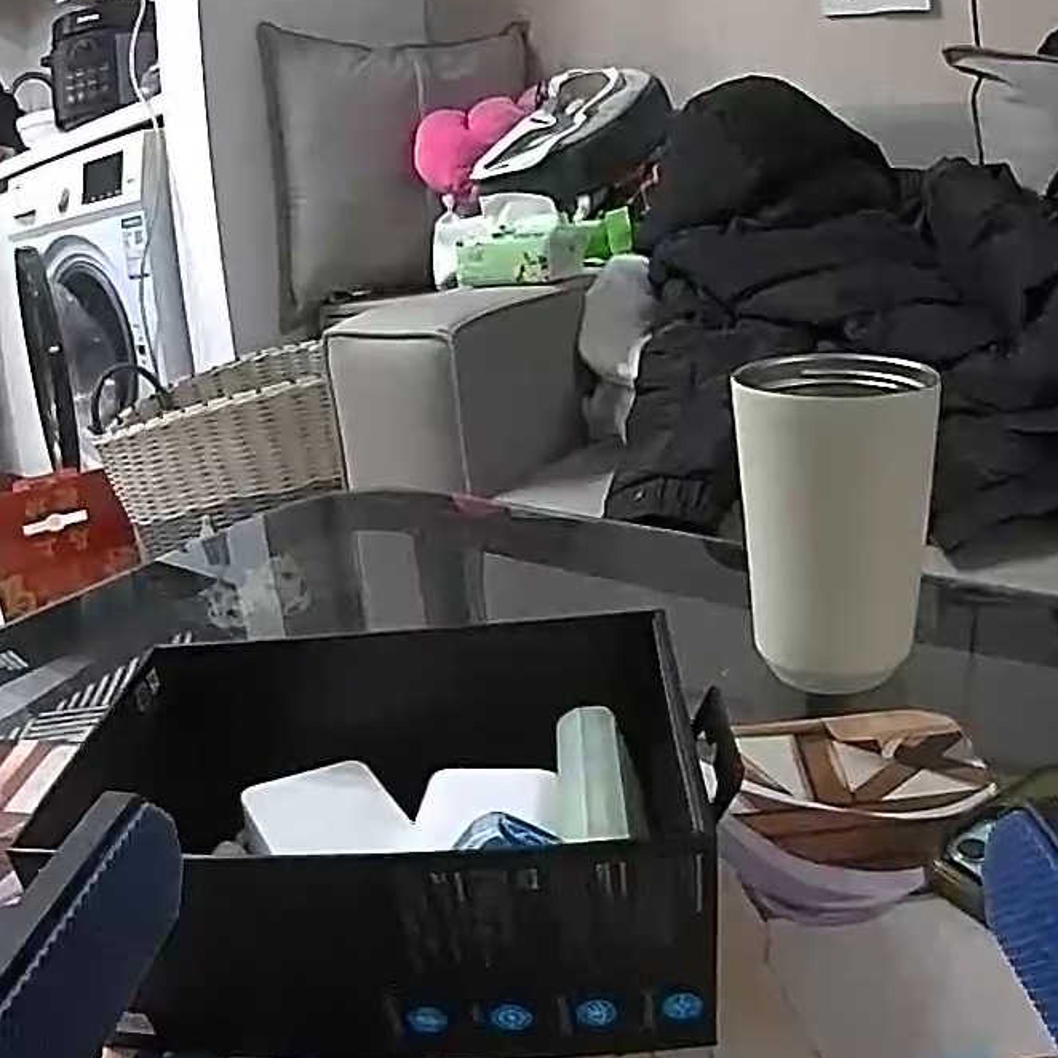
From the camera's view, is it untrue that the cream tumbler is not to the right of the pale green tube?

yes

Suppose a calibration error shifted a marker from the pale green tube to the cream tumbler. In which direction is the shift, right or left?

right

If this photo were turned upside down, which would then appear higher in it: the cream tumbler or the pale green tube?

the pale green tube

